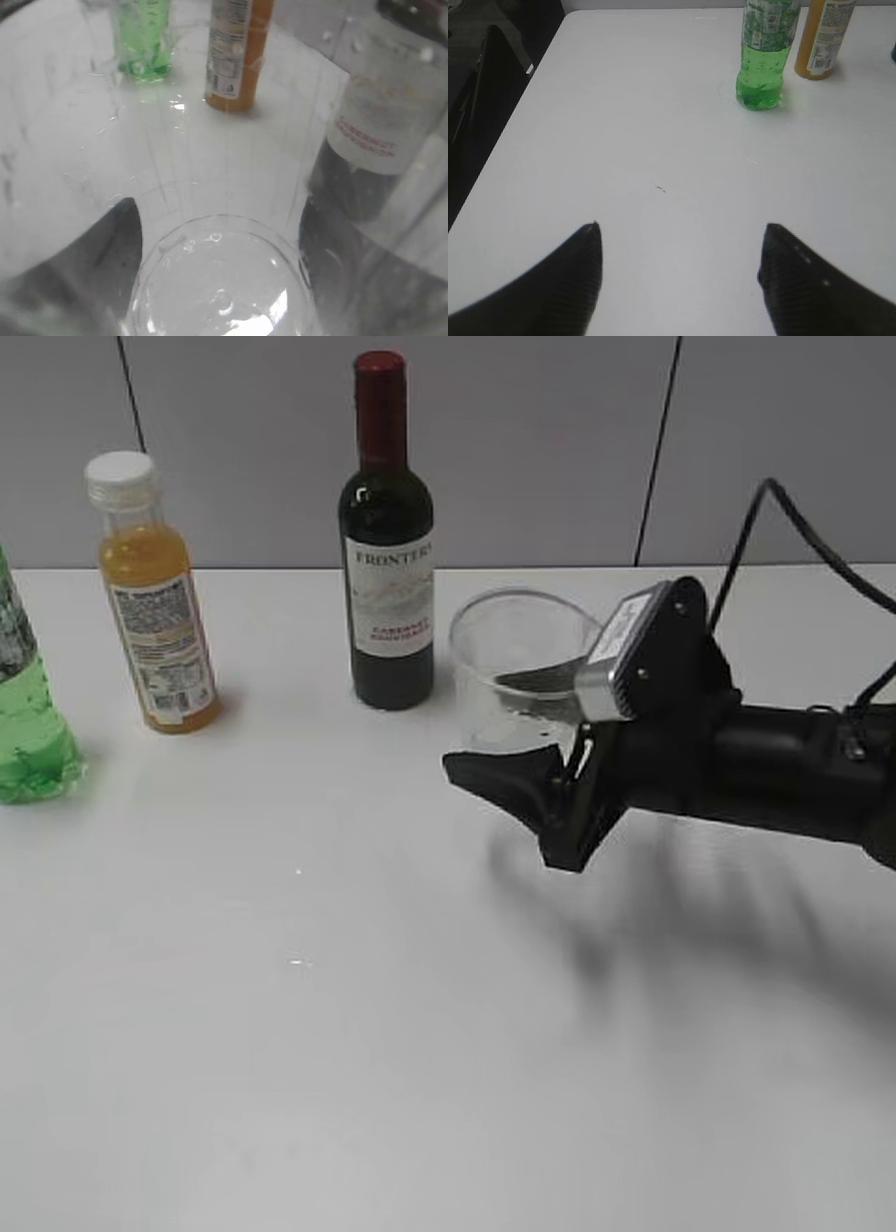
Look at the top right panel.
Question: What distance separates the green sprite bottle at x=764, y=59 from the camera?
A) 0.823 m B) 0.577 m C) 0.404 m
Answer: C

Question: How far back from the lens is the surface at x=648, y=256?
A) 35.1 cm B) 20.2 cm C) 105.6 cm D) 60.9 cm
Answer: A

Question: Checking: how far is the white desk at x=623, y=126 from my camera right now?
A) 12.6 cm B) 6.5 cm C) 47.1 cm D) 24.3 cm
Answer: C

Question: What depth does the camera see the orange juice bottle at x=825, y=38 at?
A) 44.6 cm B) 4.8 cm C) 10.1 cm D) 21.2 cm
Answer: A

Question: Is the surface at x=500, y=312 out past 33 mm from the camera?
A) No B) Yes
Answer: B

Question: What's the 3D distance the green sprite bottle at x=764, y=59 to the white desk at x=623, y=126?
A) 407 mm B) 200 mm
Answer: B

